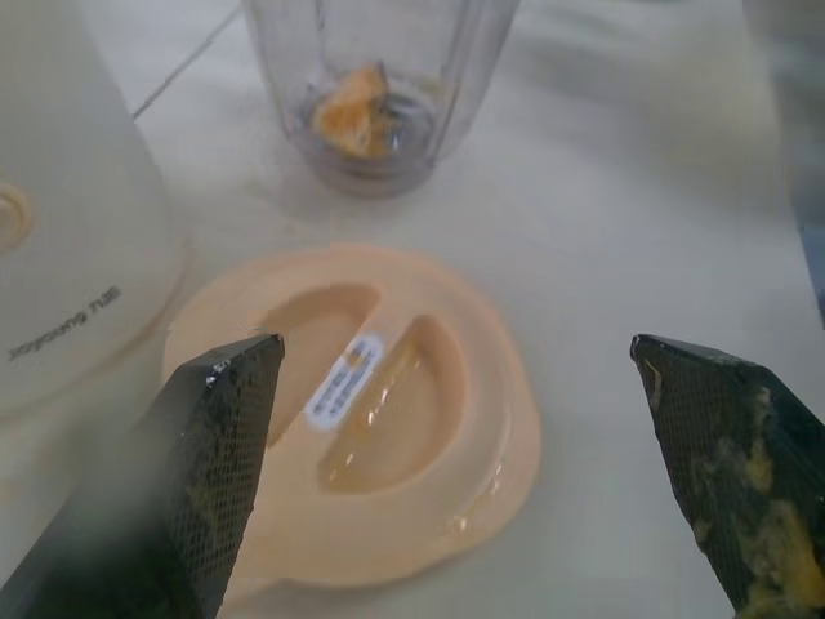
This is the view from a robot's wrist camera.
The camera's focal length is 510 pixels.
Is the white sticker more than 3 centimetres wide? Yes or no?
no
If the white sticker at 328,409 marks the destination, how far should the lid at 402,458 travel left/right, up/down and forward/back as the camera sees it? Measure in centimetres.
left 2.3 / up 1.7 / back 0.7
